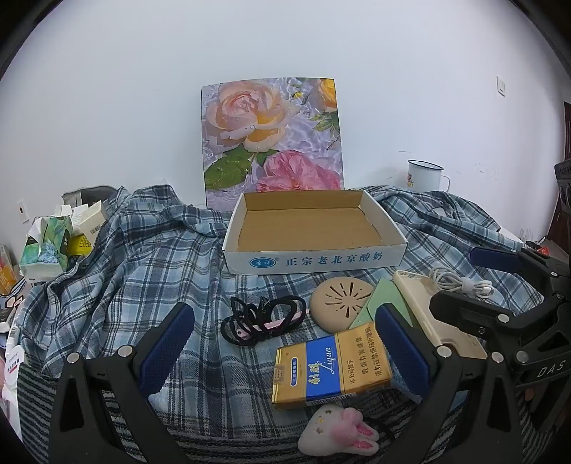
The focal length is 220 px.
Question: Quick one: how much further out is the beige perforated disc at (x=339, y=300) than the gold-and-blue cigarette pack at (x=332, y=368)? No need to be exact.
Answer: 8 cm

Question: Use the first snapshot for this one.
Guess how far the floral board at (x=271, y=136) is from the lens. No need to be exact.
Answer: 42 cm

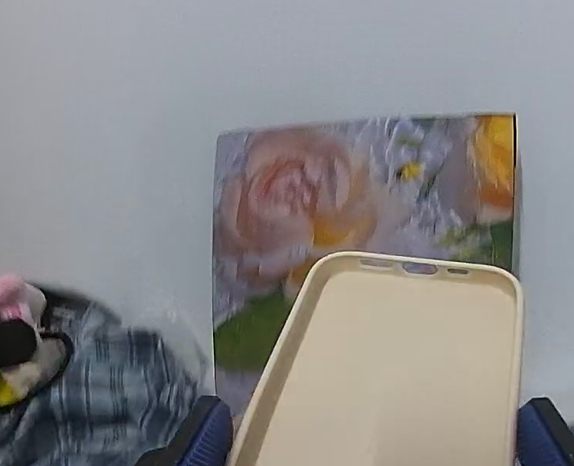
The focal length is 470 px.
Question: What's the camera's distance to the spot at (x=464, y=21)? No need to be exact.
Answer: 38 cm

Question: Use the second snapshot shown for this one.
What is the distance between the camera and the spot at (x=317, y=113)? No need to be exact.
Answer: 46 cm

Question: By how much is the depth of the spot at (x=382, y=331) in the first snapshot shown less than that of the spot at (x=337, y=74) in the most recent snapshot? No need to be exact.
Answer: 35 cm

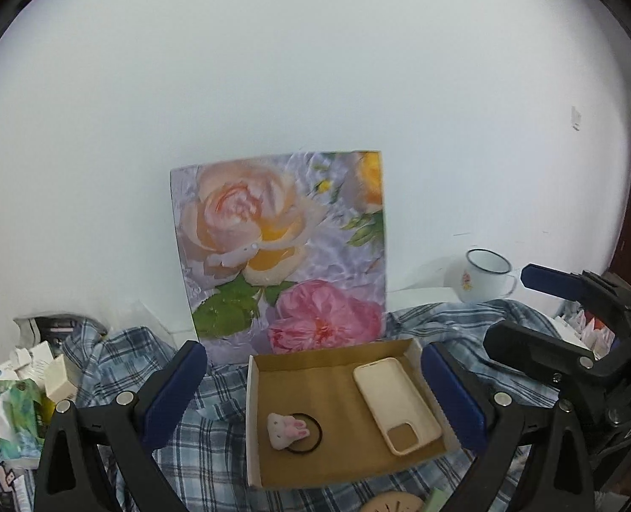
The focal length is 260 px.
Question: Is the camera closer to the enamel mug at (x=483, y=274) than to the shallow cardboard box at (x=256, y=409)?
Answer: no

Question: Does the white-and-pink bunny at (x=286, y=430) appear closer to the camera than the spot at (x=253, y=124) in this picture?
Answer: yes

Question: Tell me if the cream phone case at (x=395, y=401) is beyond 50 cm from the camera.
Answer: no

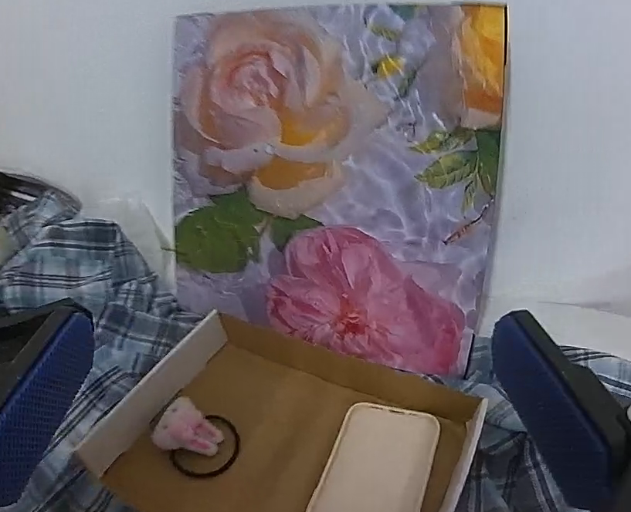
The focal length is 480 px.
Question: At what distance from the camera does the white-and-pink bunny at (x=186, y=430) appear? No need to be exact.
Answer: 33 cm

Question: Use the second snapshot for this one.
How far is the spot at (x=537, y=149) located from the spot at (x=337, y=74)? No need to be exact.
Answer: 21 cm

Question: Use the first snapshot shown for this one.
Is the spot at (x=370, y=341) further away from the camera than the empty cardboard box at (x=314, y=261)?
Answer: no

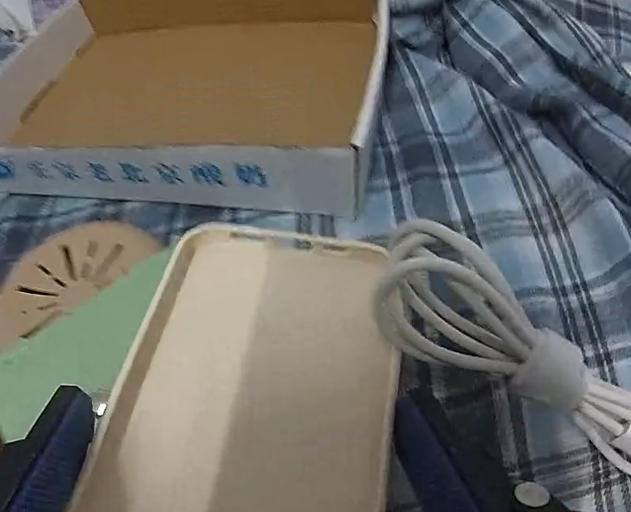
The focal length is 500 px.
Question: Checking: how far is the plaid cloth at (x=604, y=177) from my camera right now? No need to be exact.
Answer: 20 cm

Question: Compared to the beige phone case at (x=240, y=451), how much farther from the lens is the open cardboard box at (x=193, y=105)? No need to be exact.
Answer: 16 cm

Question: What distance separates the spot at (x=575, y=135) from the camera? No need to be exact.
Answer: 21 cm

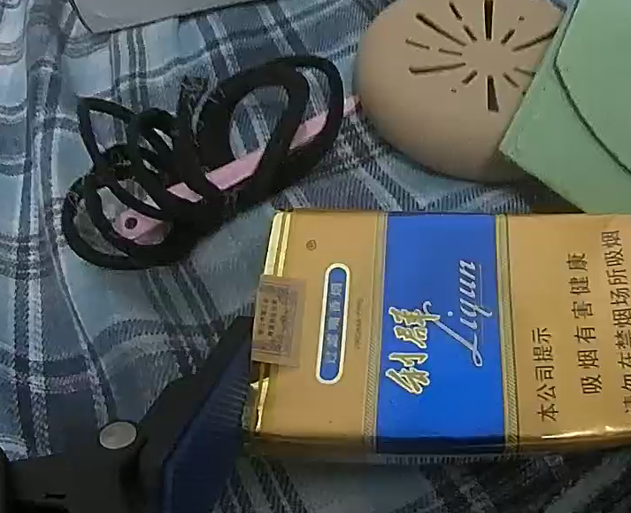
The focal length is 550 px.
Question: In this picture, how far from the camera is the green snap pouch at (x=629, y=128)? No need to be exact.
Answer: 12 cm

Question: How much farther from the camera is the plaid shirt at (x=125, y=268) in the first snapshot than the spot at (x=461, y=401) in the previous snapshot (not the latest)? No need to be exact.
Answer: 12 cm

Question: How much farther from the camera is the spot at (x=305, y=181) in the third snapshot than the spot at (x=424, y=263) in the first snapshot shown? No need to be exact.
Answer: 6 cm

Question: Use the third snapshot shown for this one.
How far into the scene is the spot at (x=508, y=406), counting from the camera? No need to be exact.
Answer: 6 cm

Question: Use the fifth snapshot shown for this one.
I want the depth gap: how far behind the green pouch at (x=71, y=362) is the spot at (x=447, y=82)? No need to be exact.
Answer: 11 cm

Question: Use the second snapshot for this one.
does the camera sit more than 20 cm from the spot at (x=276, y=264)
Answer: yes

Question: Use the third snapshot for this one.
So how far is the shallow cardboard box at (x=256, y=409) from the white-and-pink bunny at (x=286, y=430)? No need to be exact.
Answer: 5 cm

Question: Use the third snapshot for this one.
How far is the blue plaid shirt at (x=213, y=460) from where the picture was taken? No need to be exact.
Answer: 22 cm

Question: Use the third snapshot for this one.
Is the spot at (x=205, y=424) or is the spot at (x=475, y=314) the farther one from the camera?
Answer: the spot at (x=475, y=314)

